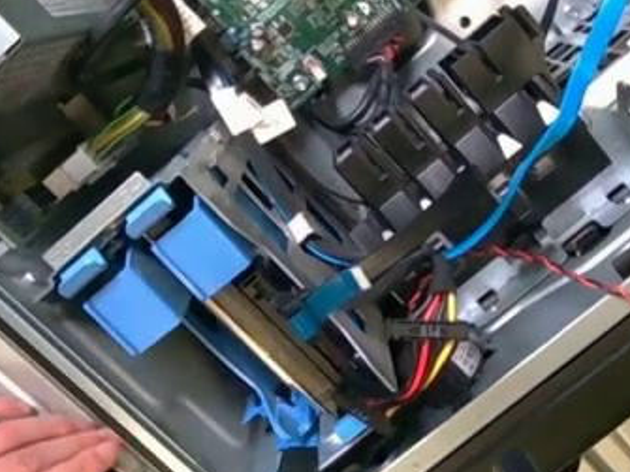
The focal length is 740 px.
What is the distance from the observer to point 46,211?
270mm

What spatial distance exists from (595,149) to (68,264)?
0.204 meters

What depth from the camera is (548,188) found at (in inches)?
11.79

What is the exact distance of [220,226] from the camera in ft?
0.815

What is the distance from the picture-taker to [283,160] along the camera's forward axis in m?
0.337

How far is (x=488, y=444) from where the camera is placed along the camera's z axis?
257 mm

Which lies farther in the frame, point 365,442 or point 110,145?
point 110,145

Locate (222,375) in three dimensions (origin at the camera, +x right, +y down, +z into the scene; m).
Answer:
(-0.040, 0.061, 0.332)

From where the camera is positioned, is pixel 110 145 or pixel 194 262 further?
pixel 110 145

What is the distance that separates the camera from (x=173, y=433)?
27.3 cm

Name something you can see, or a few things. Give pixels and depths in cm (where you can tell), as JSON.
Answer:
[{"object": "drive cage", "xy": [249, 172], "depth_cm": 31.6}, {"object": "blue data cable", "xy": [574, 98]}, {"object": "thin red wire", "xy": [625, 296]}, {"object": "disk", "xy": [157, 275], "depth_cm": 26.2}, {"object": "black bay dividers", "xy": [399, 132], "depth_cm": 30.0}]

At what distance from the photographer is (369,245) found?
0.308 meters

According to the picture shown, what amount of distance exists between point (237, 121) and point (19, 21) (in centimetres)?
10.5

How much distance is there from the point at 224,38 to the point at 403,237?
17.0 cm

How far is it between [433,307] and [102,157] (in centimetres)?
15.3

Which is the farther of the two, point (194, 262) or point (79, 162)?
point (79, 162)

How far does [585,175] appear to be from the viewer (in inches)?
11.69

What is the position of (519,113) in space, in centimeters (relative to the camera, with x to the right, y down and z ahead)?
(8.3, -5.0, 29.4)
